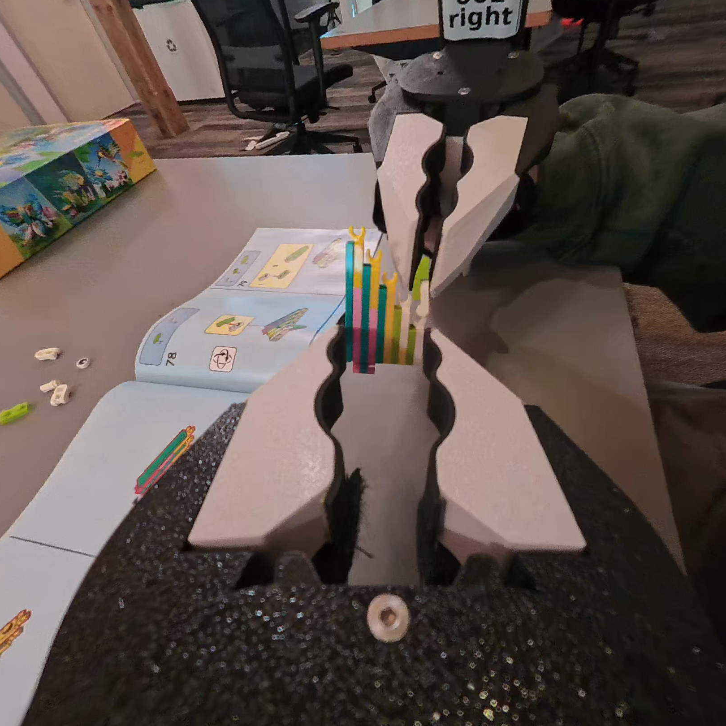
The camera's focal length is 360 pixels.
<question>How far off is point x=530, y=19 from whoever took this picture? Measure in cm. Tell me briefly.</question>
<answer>In camera coordinates, point x=530, y=19 has a depth of 108.7 centimeters.</answer>
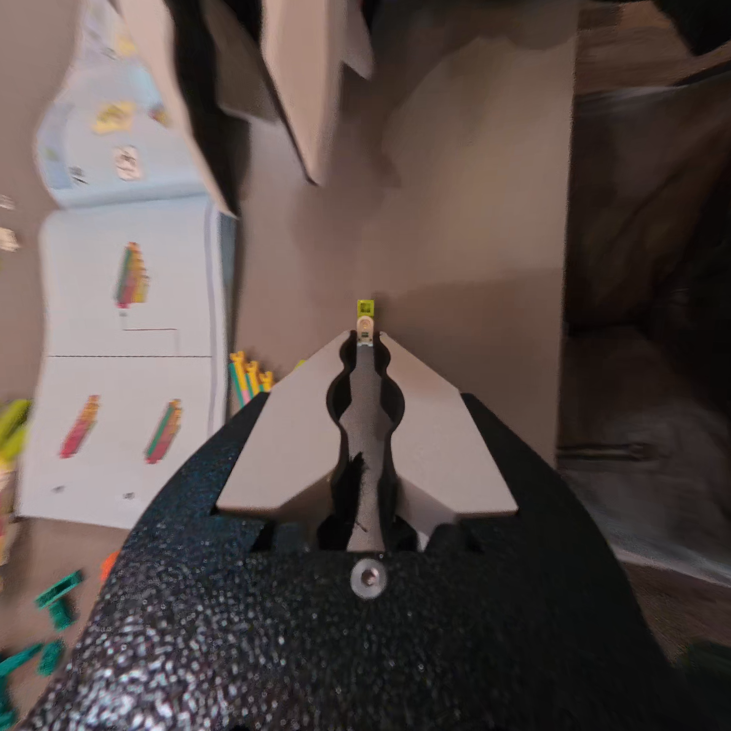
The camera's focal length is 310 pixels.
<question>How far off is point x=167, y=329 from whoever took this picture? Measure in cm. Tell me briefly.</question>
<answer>In camera coordinates, point x=167, y=329 has a depth of 17.7 centimeters.</answer>
